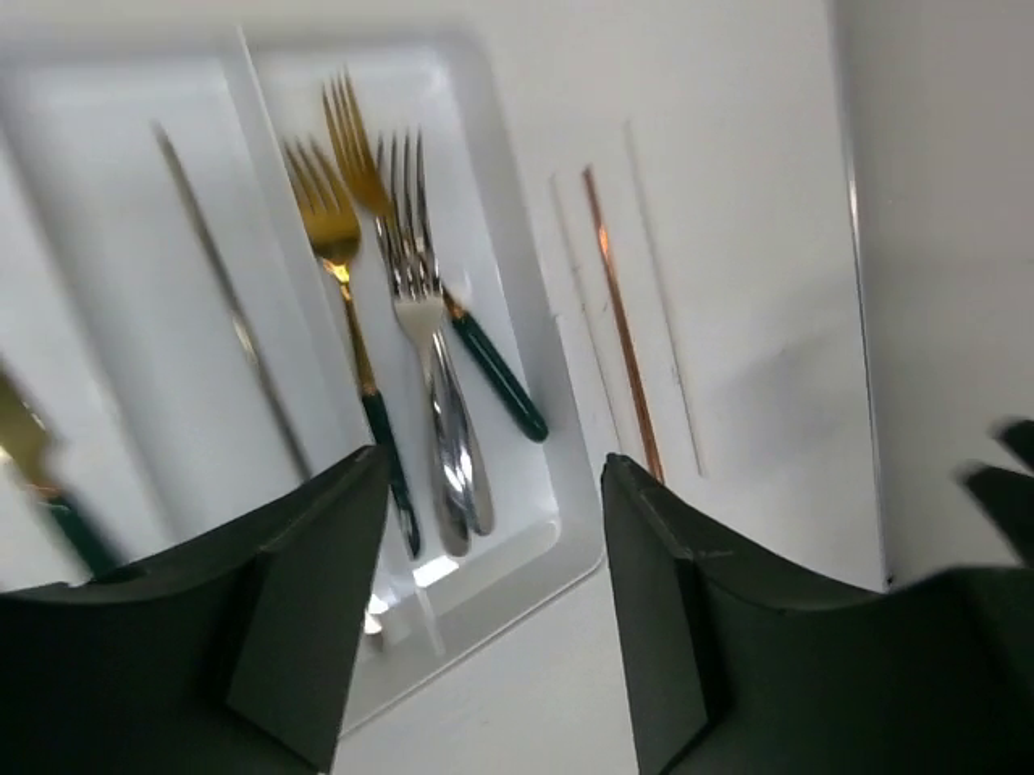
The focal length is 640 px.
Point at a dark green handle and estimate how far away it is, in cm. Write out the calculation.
Location: (479, 346)
Opposite edges: (459, 315), (542, 439)
Size in the image = sqrt((542 - 459)^2 + (439 - 315)^2) = 149 px
True size ≈ 7.9 cm
Distance from the camera = focal length * true size / size in the image = 640 * 7.9 / 149 = 33.9 cm
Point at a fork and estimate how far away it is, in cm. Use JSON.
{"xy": [328, 217], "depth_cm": 26.7}
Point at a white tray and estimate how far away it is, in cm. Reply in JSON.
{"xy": [84, 104], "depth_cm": 22.5}
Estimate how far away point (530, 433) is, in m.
0.334
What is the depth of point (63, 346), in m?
0.227
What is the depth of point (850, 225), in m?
0.521
